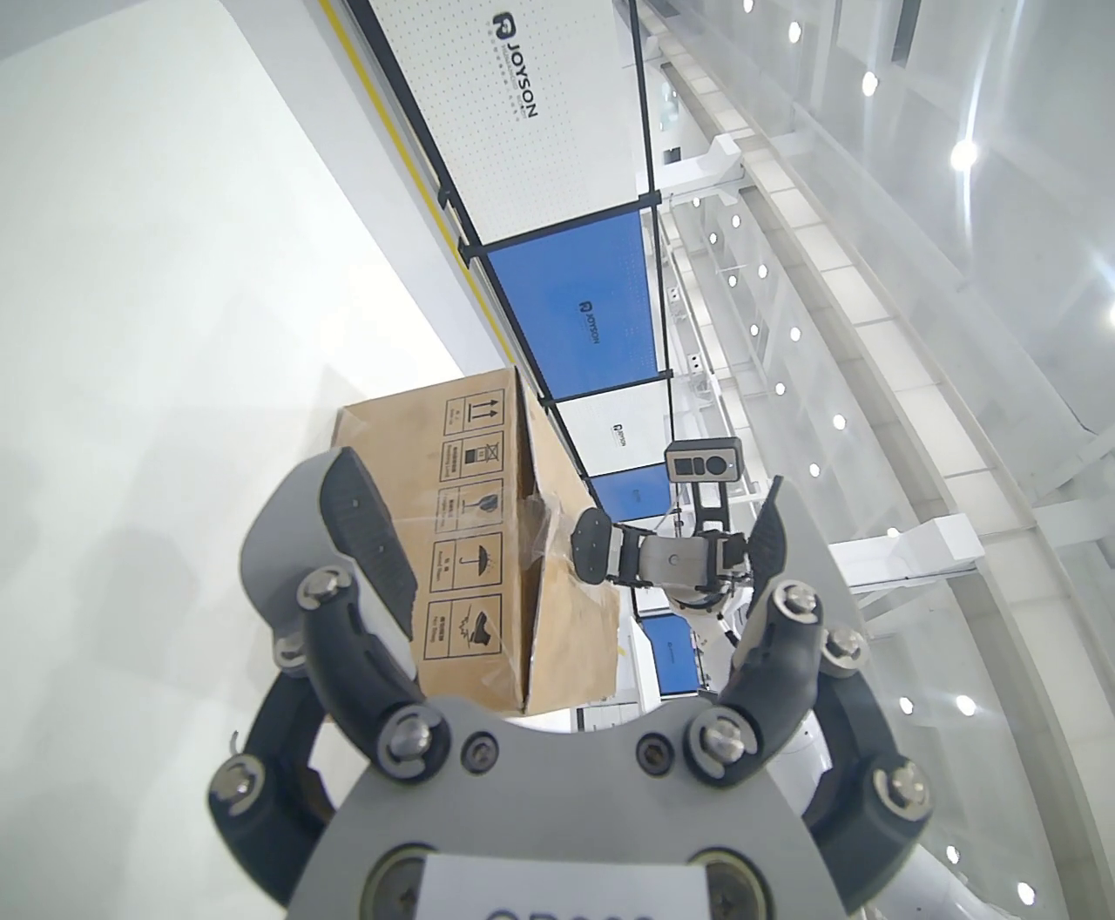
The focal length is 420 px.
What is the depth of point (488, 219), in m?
2.294
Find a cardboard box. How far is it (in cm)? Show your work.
Location: (470, 468)
Endpoints: (432, 387), (548, 710)
Span in the image = √((548 - 432)² + (710 - 387)²) = 343 px
Actual span ≈ 24.6 cm
Depth = focal length · actual span / span in the image = 420 · 24.6 / 343 = 30.1 cm
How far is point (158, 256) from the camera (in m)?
0.225
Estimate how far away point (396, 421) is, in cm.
32.9
